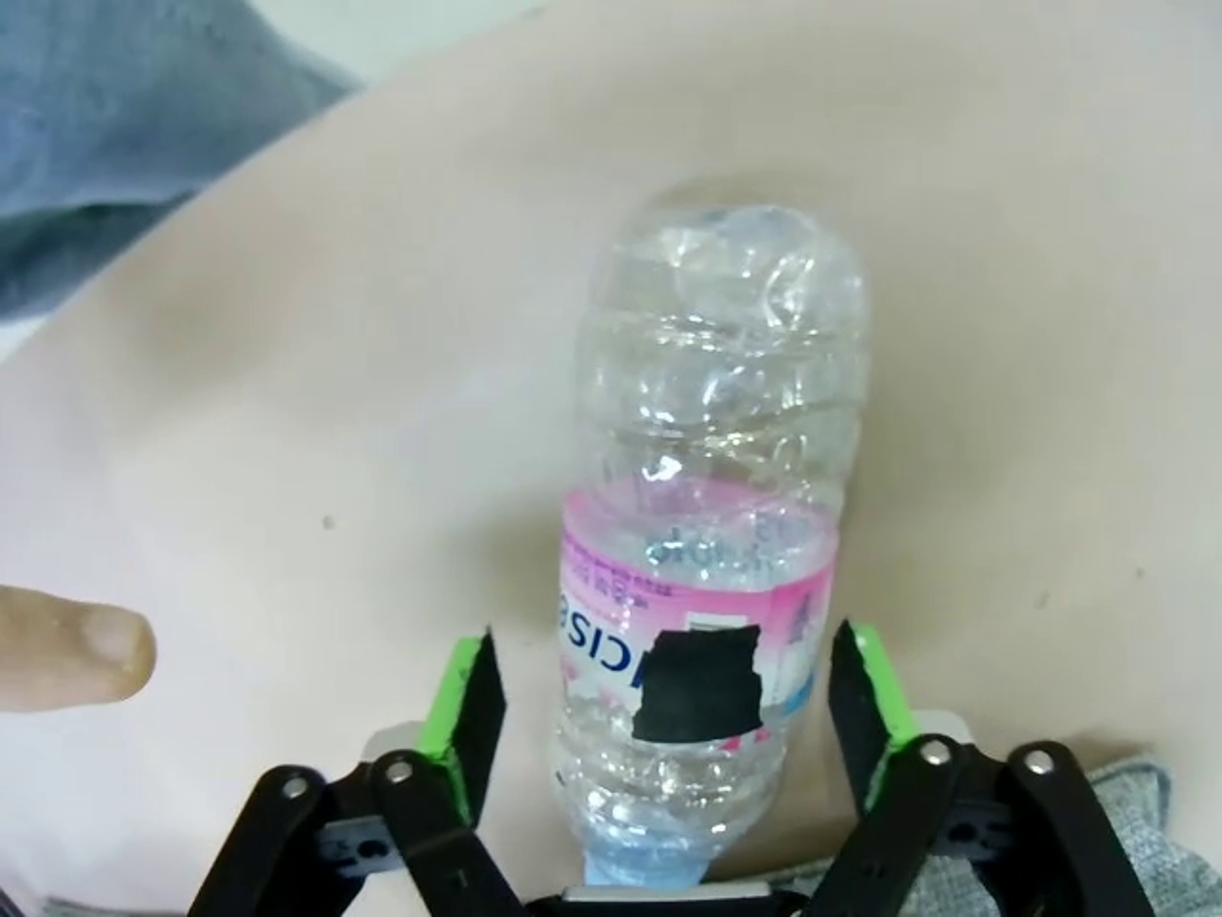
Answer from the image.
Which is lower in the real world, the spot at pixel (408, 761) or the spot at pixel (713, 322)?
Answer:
spot at pixel (713, 322)
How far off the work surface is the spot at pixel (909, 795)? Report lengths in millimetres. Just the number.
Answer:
81
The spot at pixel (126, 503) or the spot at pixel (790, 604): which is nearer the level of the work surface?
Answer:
spot at pixel (126, 503)
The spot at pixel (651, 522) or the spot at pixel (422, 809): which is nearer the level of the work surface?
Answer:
spot at pixel (651, 522)
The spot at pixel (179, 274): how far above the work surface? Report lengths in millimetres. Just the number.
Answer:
0
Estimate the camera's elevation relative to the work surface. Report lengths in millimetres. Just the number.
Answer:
152
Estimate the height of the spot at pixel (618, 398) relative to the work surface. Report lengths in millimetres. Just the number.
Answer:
41
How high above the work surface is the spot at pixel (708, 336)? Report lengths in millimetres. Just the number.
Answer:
43
